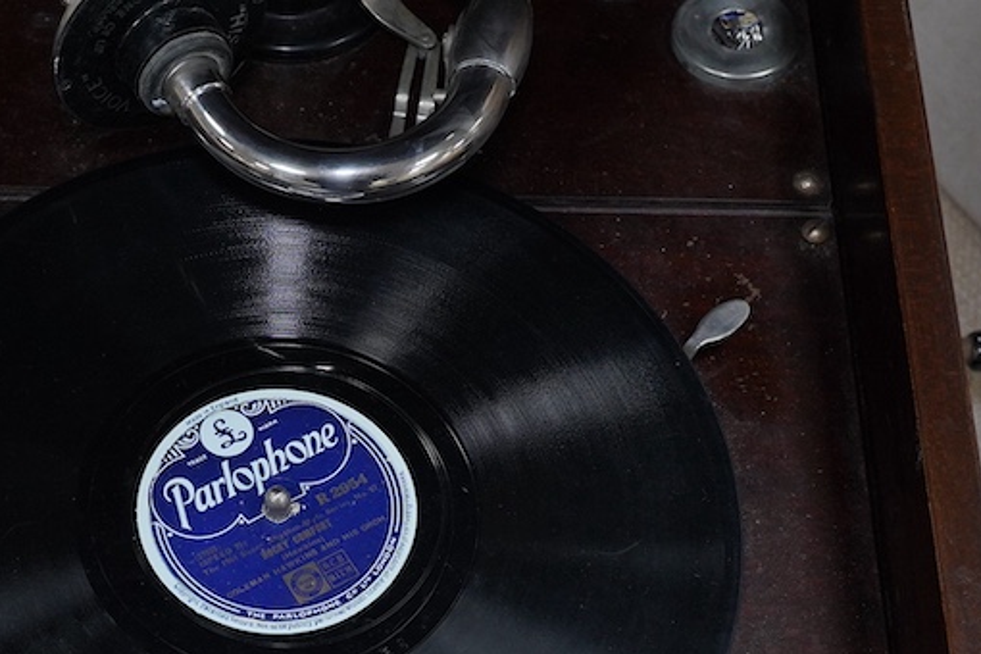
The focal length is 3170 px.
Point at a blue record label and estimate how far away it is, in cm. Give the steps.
Location: (276, 512)
Endpoints: (137, 508), (416, 516)
Span in the image = √((416 − 137)² + (516 − 508)²) = 279 px
Real span ≈ 7.6 cm
Depth = focal length × real span ÷ span in the image = 3170 × 7.6 ÷ 279 = 86.4 cm
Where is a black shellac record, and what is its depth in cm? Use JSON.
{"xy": [304, 610], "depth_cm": 85.1}
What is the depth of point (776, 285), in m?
0.908
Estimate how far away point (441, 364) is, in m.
0.872
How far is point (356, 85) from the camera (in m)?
0.937
